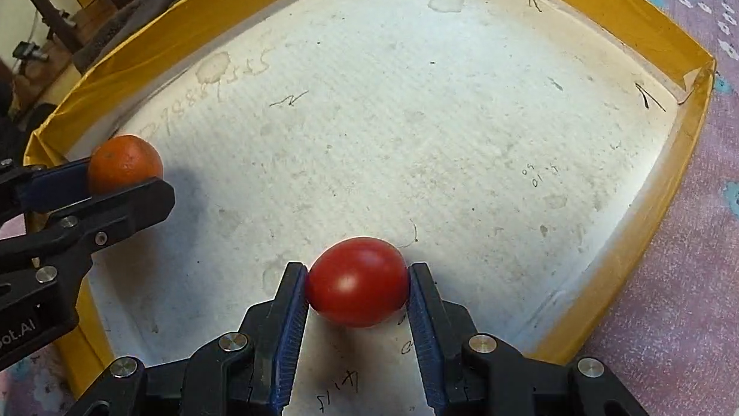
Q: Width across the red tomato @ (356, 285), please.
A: Around 0.031 meters
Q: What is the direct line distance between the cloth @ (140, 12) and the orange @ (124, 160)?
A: Around 0.657 meters
